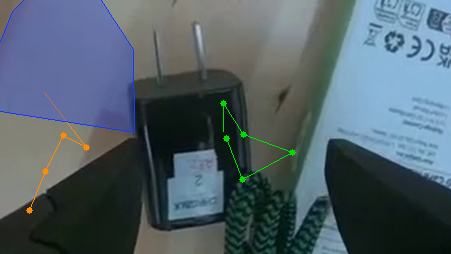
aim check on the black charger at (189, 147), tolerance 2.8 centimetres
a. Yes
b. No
a.
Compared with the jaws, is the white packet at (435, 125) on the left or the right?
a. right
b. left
a.
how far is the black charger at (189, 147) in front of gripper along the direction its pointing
1.0 centimetres.
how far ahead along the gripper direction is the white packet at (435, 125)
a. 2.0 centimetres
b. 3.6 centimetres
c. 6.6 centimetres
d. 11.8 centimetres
b.
